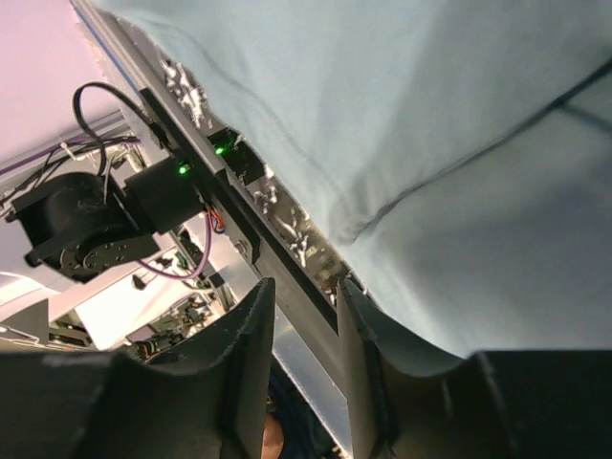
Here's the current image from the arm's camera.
> How far left/right must the TCP travel to sit in line with the grey-blue t-shirt at <430, 115>? Answer in a sentence.
It comes to 3 centimetres to the right.
